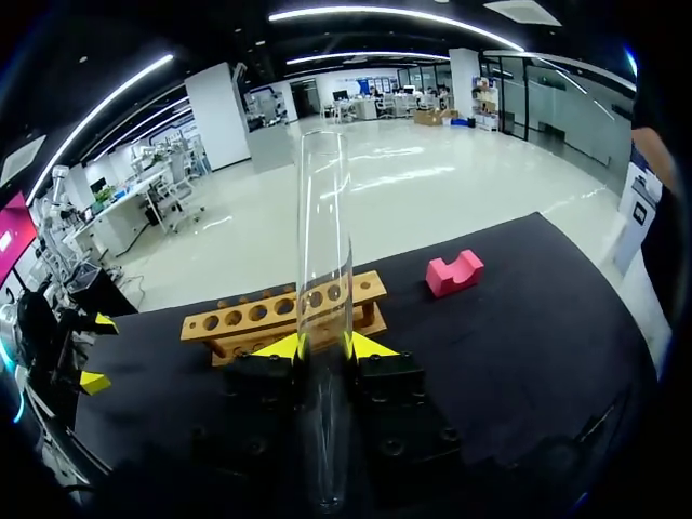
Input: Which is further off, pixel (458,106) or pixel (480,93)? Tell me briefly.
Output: Between pixel (480,93) and pixel (458,106), the one that lies farther from the camera is pixel (458,106).
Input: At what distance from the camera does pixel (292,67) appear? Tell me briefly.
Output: The camera is separated from pixel (292,67) by 467 centimetres.
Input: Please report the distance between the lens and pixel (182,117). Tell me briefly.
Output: Pixel (182,117) is at a depth of 410 centimetres.
